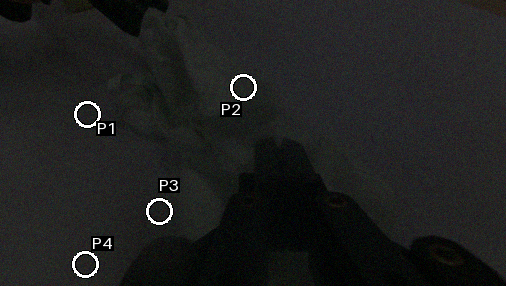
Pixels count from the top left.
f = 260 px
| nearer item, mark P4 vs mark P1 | Mark P4. |
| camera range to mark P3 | 15.1 cm. |
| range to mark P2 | 11.8 cm. |
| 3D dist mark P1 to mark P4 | 12.0 cm. |
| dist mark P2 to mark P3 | 8.9 cm. |
